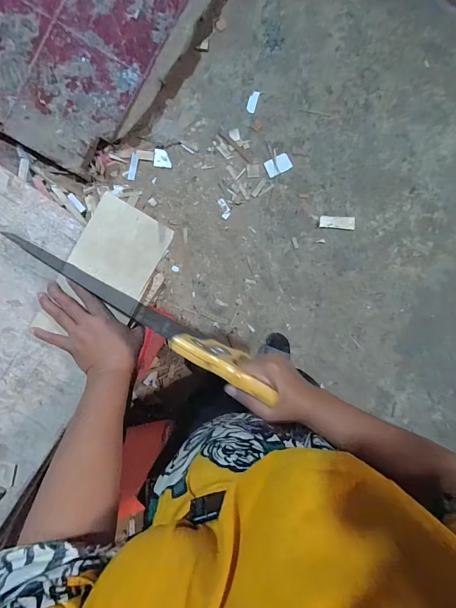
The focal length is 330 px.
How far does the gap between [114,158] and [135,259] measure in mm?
768

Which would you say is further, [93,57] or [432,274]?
[432,274]

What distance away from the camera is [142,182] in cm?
110.8

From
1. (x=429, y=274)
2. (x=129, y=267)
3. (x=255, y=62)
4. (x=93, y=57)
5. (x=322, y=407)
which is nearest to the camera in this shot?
(x=322, y=407)

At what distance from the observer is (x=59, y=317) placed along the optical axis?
1.475 ft

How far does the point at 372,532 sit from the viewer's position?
0.218 metres

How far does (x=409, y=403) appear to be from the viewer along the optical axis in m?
1.263

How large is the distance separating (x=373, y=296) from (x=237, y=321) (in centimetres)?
50.0

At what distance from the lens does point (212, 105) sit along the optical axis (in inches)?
42.80

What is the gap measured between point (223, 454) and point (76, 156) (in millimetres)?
997

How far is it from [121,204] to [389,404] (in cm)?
121.6

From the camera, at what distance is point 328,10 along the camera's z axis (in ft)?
3.480

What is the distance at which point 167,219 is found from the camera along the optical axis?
114.4 cm

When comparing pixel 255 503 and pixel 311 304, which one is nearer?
pixel 255 503

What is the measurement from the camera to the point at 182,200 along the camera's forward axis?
113.8 cm

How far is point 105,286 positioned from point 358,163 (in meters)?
1.037

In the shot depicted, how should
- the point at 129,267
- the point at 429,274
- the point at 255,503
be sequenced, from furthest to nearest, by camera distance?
the point at 429,274
the point at 129,267
the point at 255,503

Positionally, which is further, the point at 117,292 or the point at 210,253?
the point at 210,253

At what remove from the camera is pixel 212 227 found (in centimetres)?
116.0

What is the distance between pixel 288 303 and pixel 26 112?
1027mm

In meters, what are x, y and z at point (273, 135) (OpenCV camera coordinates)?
(0.155, -0.572, 1.107)

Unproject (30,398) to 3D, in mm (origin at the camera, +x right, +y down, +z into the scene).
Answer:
(-292, 139, 480)

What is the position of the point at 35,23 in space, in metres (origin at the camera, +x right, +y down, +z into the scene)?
(-0.554, -0.806, 0.936)
